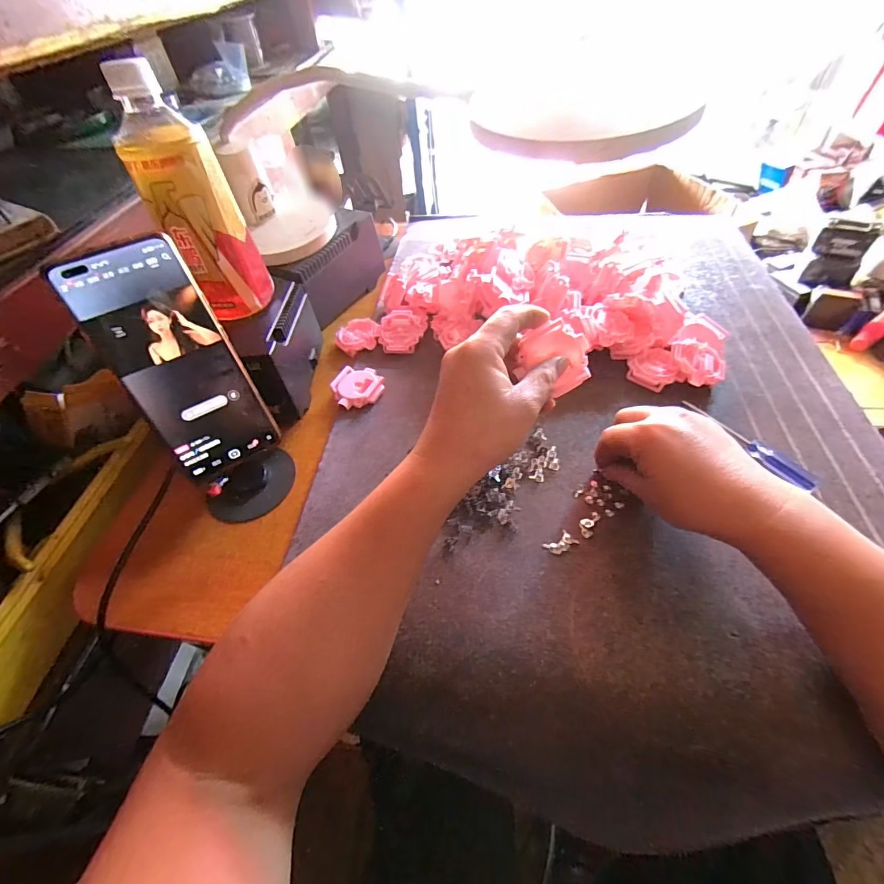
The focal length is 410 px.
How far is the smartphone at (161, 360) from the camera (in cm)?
29.6
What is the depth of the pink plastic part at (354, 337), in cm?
49.2
